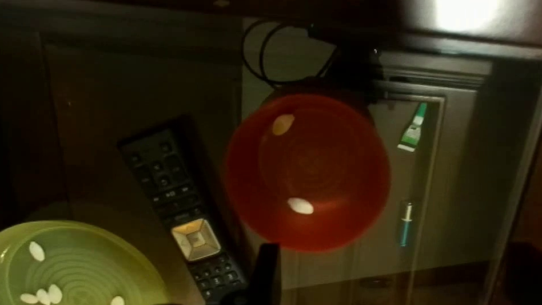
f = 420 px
the orange bowl seen at [314, 166] real width = 12.0 cm
farthest of the yellow plate seen at [86, 266] and the black remote seen at [179, 205] = The yellow plate
camera depth of the orange bowl seen at [314, 166] = 33.8 cm
